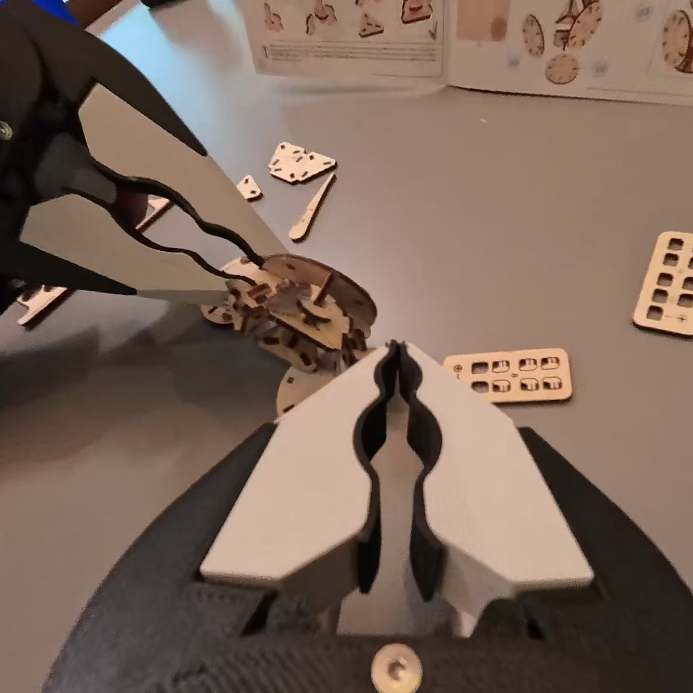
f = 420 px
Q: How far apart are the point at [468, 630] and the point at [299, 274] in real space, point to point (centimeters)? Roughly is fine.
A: 15
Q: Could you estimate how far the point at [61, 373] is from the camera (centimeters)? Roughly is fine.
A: 30
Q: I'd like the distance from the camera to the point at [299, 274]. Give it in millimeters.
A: 178
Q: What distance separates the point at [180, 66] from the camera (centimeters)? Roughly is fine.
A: 51
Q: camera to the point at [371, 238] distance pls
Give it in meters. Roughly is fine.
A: 0.26
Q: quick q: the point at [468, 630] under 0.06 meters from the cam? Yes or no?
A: no
